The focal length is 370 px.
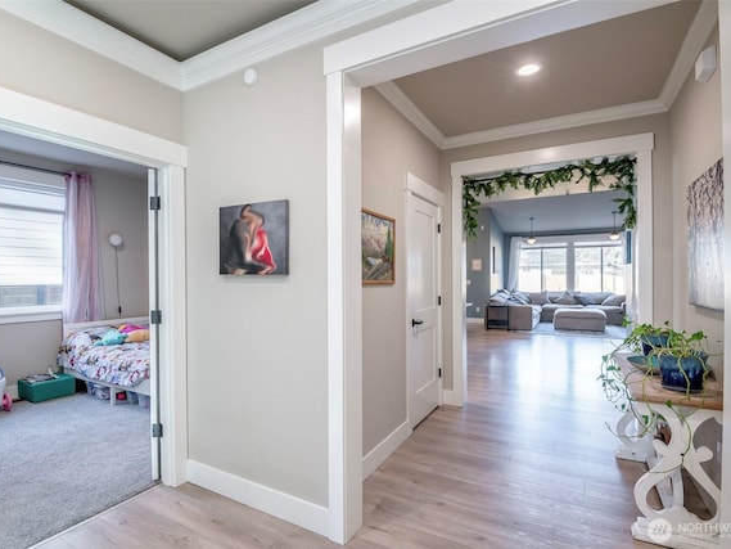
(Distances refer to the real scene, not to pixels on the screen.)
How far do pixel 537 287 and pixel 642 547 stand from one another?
12.0 meters

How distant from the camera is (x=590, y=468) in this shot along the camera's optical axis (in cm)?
267

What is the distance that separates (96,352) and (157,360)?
2.26m

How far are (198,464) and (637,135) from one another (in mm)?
4190

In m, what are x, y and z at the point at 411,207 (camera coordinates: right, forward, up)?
(0.39, 3.23, 0.58)

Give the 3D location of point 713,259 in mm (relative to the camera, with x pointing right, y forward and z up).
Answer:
(1826, 2016, 81)

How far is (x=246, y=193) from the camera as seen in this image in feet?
7.25

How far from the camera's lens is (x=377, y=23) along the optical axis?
1811 millimetres

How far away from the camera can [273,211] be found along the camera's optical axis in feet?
6.83

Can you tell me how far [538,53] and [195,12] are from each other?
80.9 inches

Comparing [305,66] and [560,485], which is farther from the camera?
[560,485]

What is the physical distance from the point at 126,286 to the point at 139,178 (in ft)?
5.31

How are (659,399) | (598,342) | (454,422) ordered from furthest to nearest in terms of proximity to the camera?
(598,342)
(454,422)
(659,399)

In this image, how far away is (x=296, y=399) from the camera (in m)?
2.04

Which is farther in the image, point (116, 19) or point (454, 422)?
point (454, 422)

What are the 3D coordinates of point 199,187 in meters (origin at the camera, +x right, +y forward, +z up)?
(-1.08, 2.39, 0.57)

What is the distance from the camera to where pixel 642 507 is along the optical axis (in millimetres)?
1984

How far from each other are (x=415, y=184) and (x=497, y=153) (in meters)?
1.08

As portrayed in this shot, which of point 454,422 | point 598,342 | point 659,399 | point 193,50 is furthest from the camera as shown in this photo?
point 598,342

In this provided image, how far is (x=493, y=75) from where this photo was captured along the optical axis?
265cm

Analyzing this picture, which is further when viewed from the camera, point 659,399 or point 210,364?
point 210,364

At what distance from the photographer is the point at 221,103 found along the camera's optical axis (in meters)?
2.31

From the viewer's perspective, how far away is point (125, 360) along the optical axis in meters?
3.77
